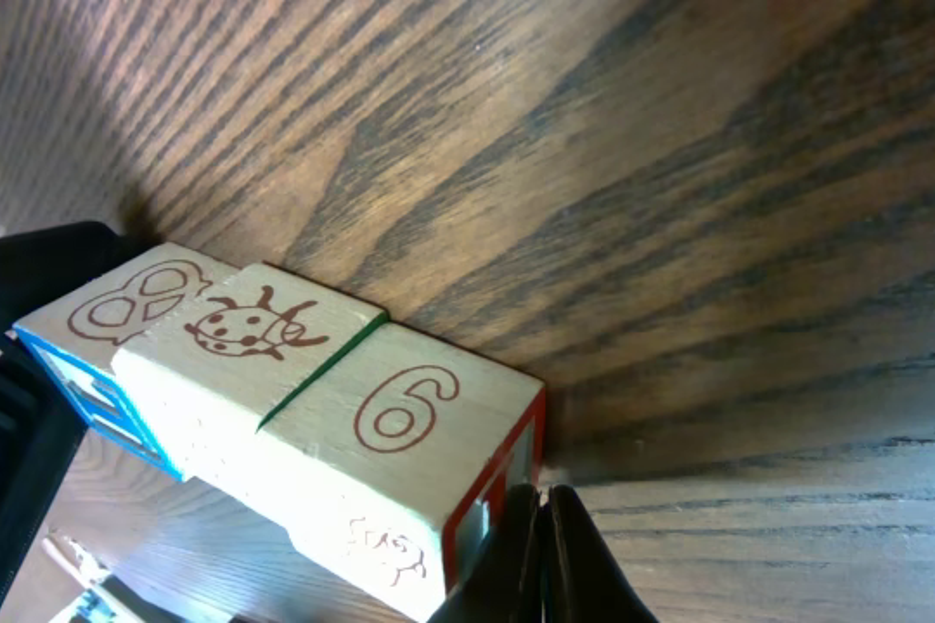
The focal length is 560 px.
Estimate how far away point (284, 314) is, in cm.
9.4
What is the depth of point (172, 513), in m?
0.292
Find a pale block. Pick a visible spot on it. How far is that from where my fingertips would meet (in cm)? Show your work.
Where the fingertips would meet: pixel (539, 515), depth ≈ 9.5 cm
Pale block: pixel (409, 433), depth ≈ 7.8 cm
Ahead = object depth − fingertip depth = 7.8 − 9.5 = -1.7 cm
Right of the fingertips ≈ -1.8 cm
Down from the fingertips ≈ -1.7 cm
Straight-line distance = √(ahead² + right² + down²) = √((-1.7)² + (-1.8)² + (-1.7)²) = 3.0 cm
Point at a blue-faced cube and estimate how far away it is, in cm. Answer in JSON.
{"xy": [73, 334], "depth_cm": 9.5}
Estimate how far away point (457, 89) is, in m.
0.065
